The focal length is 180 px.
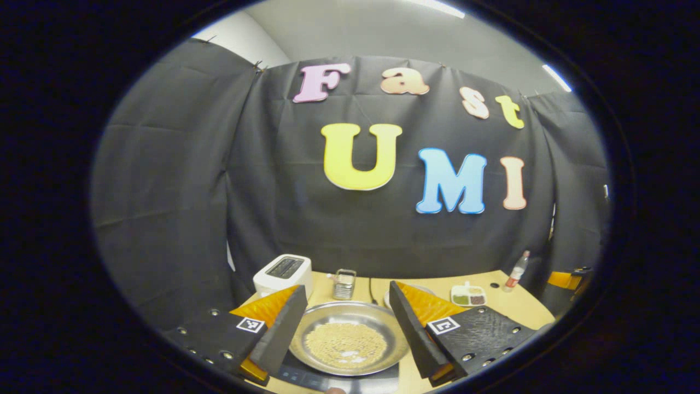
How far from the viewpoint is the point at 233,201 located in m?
0.73

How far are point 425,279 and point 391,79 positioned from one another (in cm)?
111.1

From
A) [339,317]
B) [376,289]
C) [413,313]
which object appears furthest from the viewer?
[376,289]

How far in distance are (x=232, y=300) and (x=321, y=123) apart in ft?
3.74

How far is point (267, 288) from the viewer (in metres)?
0.37

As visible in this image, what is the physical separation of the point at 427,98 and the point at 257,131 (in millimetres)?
846

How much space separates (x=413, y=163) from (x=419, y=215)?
0.25 m

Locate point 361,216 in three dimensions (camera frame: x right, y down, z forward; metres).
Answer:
(0.052, 0.076, 0.717)

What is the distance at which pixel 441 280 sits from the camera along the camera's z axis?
66.1 centimetres

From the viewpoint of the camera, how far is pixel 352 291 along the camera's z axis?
56.3cm

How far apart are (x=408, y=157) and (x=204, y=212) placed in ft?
3.17

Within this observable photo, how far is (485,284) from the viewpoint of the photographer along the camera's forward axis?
1.812ft

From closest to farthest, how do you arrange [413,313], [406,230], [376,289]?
[413,313] < [376,289] < [406,230]

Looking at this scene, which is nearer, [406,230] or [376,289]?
[376,289]

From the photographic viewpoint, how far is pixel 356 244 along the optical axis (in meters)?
0.73

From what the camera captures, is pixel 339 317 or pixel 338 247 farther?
pixel 338 247

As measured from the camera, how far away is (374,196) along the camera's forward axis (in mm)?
707

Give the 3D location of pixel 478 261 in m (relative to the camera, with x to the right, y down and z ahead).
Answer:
(0.674, 0.358, 0.676)

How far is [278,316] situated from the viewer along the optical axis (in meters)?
0.08

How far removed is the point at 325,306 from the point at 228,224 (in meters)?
0.69

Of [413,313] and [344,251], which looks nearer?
[413,313]

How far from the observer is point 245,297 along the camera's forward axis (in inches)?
29.10

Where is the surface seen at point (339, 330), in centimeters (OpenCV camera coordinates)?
(-2.5, 39.3, 34.5)
